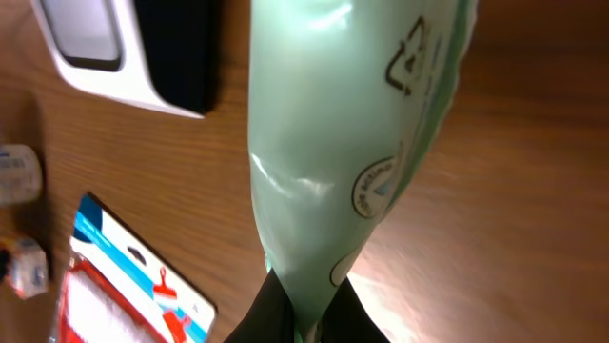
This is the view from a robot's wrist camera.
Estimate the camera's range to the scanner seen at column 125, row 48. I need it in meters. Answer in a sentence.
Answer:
Looking through the camera, the scanner seen at column 125, row 48 is about 0.164 m away.
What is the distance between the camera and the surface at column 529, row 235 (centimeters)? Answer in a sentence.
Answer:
Seen from the camera, the surface at column 529, row 235 lies at a depth of 14.6 cm.
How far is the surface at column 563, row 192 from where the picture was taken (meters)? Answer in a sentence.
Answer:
Along the camera's viewing axis, the surface at column 563, row 192 is 0.138 m out.
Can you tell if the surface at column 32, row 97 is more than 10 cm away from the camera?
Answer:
yes
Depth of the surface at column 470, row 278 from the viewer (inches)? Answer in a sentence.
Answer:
The distance from the camera to the surface at column 470, row 278 is 6.3 in.
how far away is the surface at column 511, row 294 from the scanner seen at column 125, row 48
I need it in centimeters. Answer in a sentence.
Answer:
As the crow flies, the scanner seen at column 125, row 48 to the surface at column 511, row 294 is 23.7 cm.
